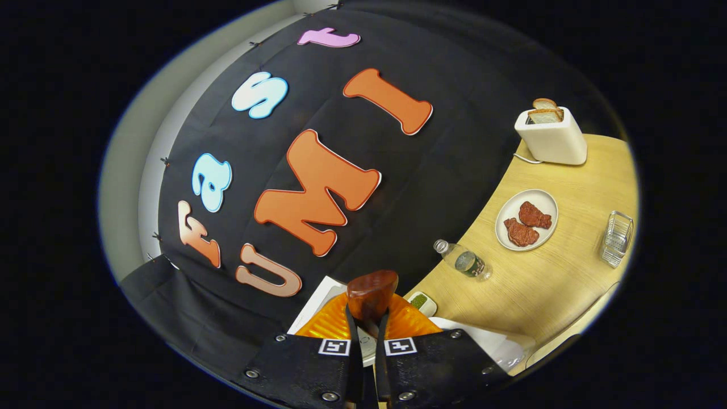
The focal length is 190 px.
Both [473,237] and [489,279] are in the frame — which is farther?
[473,237]

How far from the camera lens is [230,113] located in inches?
16.76

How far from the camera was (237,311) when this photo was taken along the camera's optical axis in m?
0.616

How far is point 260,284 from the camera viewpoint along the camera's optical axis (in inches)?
25.06

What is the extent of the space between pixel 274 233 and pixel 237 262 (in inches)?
10.80

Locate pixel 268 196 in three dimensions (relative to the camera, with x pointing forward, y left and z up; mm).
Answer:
(513, 306, 43)

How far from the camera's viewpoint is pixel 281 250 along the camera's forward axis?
0.572 m

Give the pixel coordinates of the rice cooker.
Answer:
(483, 341)

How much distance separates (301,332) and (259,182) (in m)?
0.553

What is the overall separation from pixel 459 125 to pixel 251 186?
0.731 m

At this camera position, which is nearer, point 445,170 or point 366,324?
point 366,324

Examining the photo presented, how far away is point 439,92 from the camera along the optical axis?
1.526 feet

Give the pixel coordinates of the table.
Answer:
(545, 283)

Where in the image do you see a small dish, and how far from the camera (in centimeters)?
[421,301], 55.0 centimeters

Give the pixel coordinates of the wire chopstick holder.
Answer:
[616,238]

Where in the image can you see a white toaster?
[551,136]

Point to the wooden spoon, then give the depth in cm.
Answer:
(372, 291), 9.2 cm

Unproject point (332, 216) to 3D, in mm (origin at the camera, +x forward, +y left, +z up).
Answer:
(551, 105, -29)

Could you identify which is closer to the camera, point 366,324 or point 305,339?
point 305,339

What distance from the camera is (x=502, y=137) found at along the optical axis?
51.7 centimetres

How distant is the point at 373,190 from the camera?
0.542 meters

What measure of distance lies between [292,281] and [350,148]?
59.6 centimetres

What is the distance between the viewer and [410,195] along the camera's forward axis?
559 millimetres
